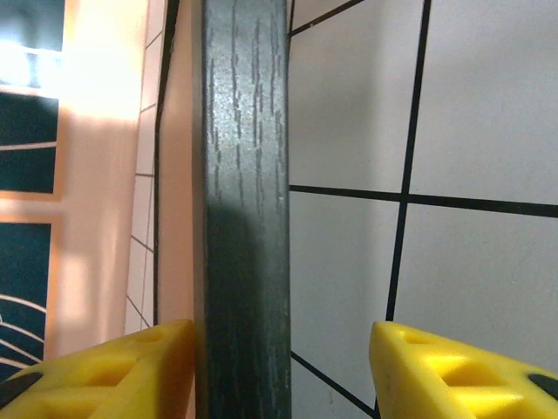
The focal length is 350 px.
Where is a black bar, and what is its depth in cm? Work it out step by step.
Location: (242, 333)
Edge pixels: (206, 209), (287, 209)
Apparent size = 287 - 206 = 81 px
Actual size ~ 1.5 cm
Distance from the camera = focal length * actual size / apparent size = 350 * 1.5 / 81 = 6.5 cm
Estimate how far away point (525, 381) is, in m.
0.062
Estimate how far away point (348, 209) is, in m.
0.173
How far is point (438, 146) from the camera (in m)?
0.135
